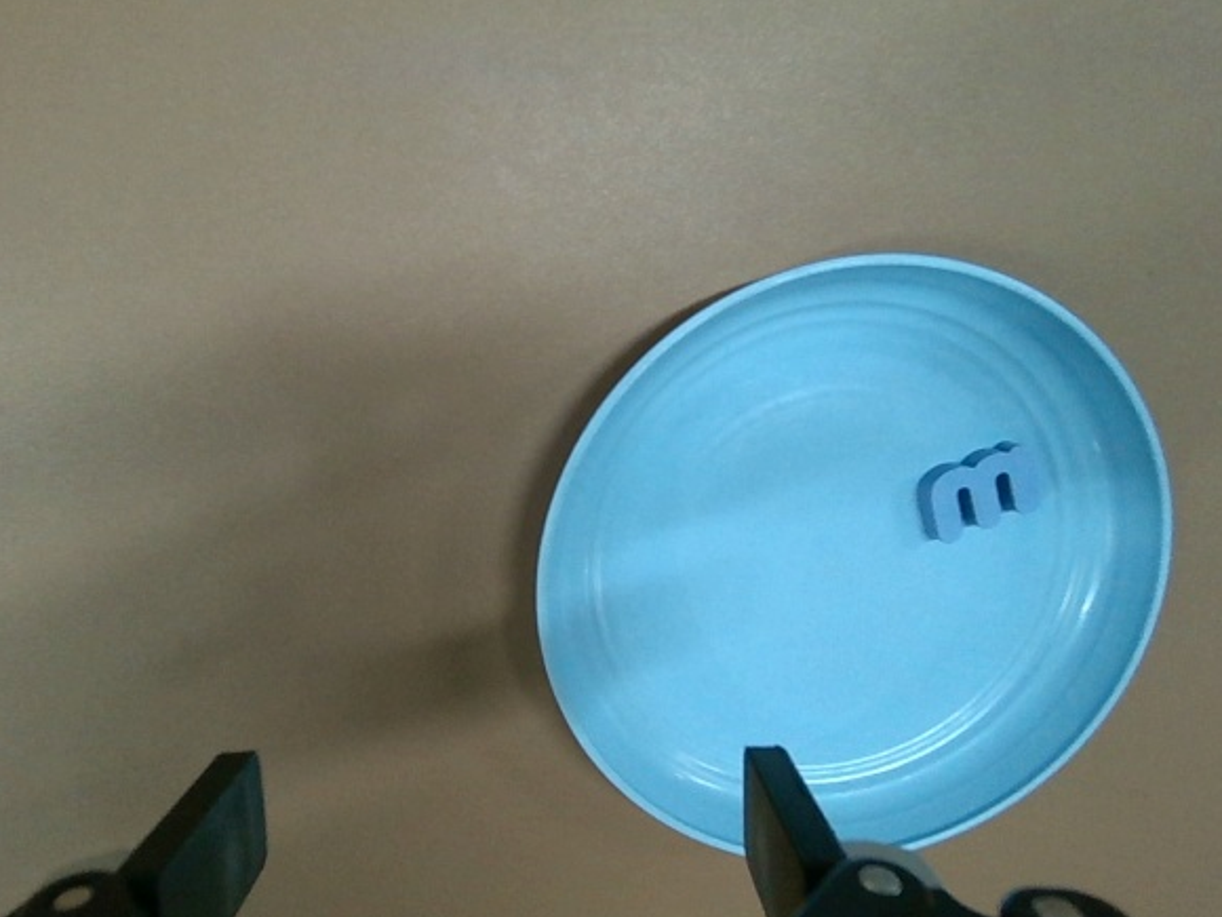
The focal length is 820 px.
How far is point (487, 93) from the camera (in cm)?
23.1
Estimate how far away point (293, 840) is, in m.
0.282
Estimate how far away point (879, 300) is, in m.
0.241
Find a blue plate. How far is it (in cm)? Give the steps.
Location: (848, 544)
Edges: (539, 560), (1173, 545)
Apparent span = sqrt((1173 - 539)^2 + (560 - 545)^2) = 634 px
Physical span: about 19.5 cm
Depth = focal length * physical span / apparent span = 820 * 19.5 / 634 = 25.2 cm
